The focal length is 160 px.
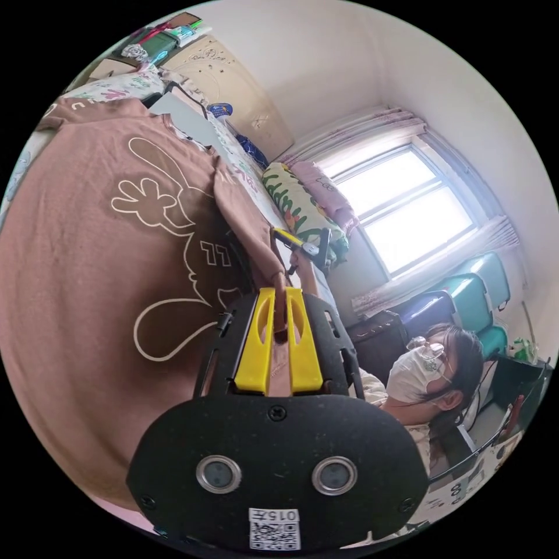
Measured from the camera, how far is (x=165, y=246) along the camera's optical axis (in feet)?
0.660

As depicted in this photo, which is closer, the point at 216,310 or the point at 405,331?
the point at 216,310

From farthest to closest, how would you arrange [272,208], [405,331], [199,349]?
[272,208] → [405,331] → [199,349]

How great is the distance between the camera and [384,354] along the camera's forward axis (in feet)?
2.844

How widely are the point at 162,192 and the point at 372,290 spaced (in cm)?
169.8

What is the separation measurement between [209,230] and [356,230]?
1.765 m

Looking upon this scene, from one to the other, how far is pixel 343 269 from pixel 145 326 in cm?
177.3

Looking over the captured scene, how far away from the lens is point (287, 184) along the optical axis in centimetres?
129.3

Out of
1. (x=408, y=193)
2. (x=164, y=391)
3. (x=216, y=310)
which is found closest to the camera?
(x=164, y=391)

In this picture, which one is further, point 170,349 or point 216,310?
point 216,310

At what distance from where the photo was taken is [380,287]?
1417 mm

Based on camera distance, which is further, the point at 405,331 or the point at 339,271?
the point at 339,271

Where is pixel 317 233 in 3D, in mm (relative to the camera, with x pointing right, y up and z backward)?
(247, 370, -1130)

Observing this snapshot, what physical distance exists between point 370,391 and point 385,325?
0.606 meters

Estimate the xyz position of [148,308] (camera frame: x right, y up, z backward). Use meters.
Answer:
(-0.153, -0.026, -0.149)

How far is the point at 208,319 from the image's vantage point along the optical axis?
22.2cm

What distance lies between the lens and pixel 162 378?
0.128m

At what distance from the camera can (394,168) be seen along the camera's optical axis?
1729mm

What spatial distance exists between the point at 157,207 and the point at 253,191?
29.26 inches

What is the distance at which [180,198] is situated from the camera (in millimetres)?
262

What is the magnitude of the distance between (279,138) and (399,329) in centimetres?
284.9

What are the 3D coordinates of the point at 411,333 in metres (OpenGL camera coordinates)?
(0.830, -0.312, -0.837)

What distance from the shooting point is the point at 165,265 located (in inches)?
7.56
